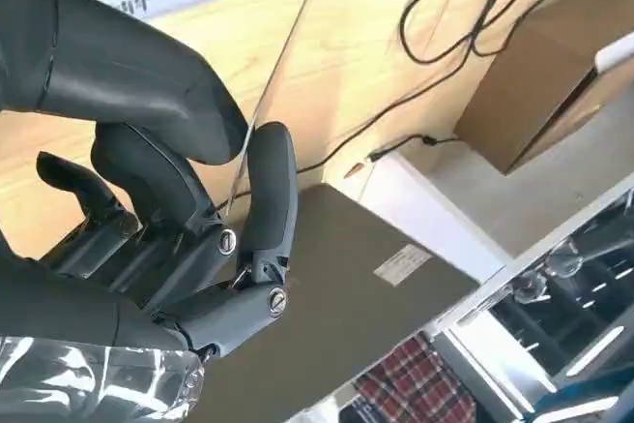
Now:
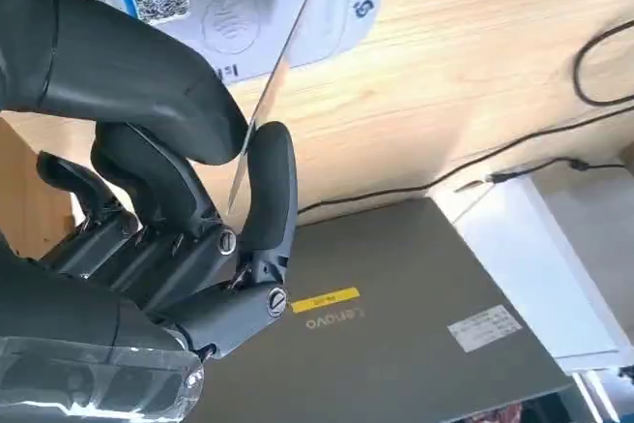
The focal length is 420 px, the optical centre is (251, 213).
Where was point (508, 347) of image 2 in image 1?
[425, 274]
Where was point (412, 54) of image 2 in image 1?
[280, 18]
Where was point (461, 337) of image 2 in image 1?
[386, 275]
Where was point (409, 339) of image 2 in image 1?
[344, 290]
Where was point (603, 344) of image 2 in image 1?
[494, 268]
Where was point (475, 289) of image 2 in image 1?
[385, 238]
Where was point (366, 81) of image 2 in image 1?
[249, 46]
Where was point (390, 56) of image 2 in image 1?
[264, 19]
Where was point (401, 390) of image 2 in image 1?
[351, 332]
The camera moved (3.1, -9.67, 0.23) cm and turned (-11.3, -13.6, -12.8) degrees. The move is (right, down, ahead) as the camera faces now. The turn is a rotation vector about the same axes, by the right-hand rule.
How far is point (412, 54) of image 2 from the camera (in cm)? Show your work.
Same point in image 1: (280, 18)
Lens distortion: small
With the camera's turn undone = (280, 18) rotated by (11.3, 13.6, 12.8) degrees = (456, -85)
Disparity in y = -85 - 54 = -139 px
Pixels from centre = -85 - 213 = -298 px
Depth = (focal length * move down - pixels from centre * move ahead) / disparity = (420 * (-9.67) - (-298) * 0.23) / (-139) = (-4061.4 - (-68.54)) / (-139) = -3992.86 / (-139) = 28.7 cm
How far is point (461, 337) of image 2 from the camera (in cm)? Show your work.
Same point in image 1: (386, 275)
Lens distortion: small
With the camera's turn undone = (386, 275) rotated by (11.3, 13.6, 12.8) degrees = (493, 237)
Disparity in y = 237 - 337 = -100 px
Pixels from centre = 237 - 213 = 24 px
Depth = (focal length * move down - pixels from centre * move ahead) / disparity = (420 * (-9.67) - 24 * 0.23) / (-100) = (-4061.4 - 5.52) / (-100) = -4066.92 / (-100) = 40.7 cm
